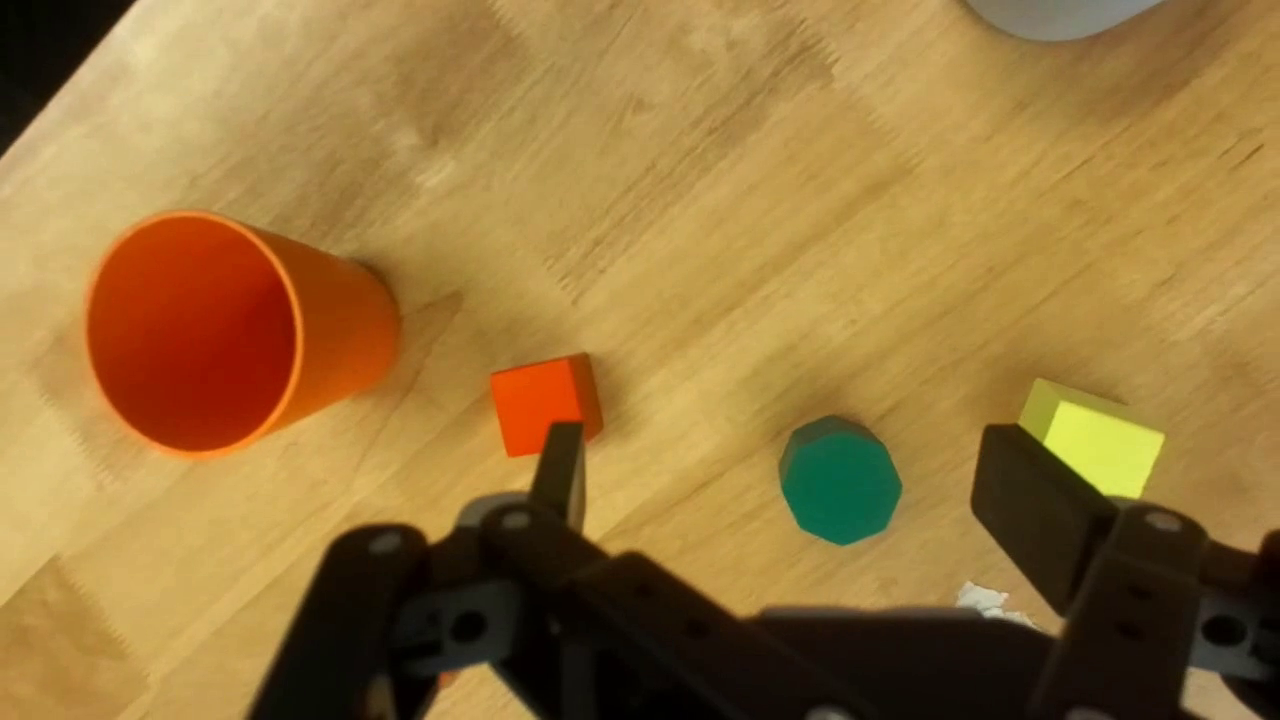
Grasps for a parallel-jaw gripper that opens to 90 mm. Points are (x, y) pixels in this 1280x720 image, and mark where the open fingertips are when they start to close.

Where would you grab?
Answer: [[758, 495], [910, 440]]

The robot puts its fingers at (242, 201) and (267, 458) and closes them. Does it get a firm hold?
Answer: Yes

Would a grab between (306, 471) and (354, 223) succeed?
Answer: Yes

